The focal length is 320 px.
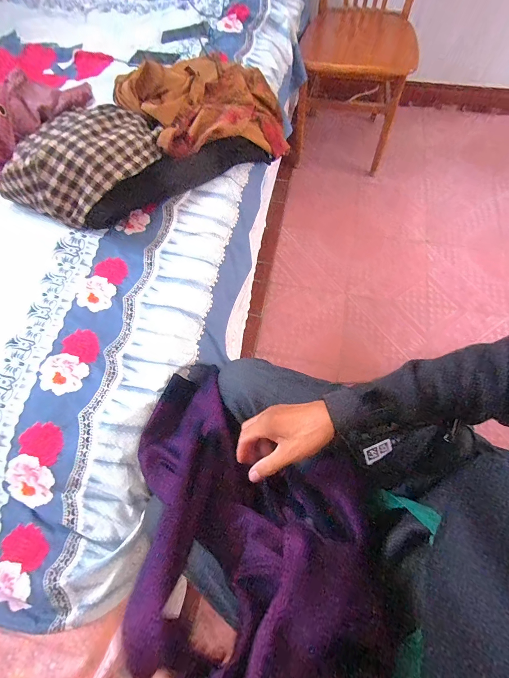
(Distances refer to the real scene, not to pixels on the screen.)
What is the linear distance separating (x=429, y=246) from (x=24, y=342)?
1408 millimetres

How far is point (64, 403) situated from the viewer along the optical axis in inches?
21.90

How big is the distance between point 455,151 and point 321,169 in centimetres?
62.8

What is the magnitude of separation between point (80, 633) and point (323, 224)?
4.654 feet

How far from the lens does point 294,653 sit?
0.302m

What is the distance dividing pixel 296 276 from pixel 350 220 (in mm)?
375

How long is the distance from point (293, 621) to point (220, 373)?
0.361m

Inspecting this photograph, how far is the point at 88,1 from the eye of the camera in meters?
1.071

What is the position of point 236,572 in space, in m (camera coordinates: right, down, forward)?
(-0.020, 0.258, 0.348)

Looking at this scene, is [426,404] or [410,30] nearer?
[426,404]

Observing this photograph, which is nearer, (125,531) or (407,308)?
(125,531)

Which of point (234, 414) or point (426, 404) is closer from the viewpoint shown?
point (426, 404)

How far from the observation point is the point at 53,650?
1.489ft

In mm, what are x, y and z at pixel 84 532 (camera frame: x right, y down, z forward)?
(-272, 309, 504)

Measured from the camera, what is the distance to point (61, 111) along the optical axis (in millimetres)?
808

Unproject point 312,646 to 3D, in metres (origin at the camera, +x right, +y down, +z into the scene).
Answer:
(0.057, 0.302, 0.309)

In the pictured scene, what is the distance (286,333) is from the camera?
1.175m

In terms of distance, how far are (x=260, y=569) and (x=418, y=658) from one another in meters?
0.168

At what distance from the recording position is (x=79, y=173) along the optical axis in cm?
64.8

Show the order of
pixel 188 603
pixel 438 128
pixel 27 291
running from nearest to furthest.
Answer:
pixel 188 603 < pixel 27 291 < pixel 438 128

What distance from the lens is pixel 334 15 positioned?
1174 mm

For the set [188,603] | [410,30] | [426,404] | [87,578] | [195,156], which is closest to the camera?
[188,603]

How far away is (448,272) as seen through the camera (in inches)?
49.56
